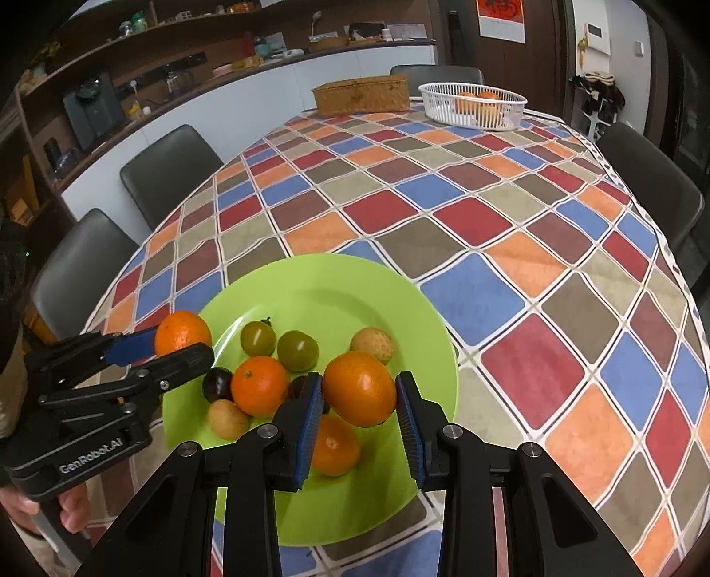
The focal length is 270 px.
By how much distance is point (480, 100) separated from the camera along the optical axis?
37.2cm

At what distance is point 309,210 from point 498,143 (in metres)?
0.38

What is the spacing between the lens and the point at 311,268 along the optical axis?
0.751 ft

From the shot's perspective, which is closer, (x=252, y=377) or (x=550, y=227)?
(x=252, y=377)

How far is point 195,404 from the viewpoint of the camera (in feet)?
0.57

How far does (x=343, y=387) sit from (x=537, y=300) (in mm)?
181

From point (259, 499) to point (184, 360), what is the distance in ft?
0.33

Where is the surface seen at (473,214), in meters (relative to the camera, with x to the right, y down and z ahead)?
(0.125, -0.100, 0.270)

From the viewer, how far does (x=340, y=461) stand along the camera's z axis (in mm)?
128

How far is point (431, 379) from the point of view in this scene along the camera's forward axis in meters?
0.16

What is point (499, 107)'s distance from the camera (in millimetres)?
386

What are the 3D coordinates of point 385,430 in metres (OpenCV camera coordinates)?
(0.016, 0.074, 0.149)

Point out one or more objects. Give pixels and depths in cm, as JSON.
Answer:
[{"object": "white basket", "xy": [472, 107], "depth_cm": 39.8}, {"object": "green plate", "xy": [337, 284], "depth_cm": 21.8}, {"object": "wicker box", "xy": [359, 96], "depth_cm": 56.4}]

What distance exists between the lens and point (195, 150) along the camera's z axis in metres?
0.78

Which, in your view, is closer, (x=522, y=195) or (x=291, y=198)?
(x=522, y=195)

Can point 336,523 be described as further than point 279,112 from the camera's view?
No

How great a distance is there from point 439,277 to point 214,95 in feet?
4.38

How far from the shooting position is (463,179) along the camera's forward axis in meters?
0.32
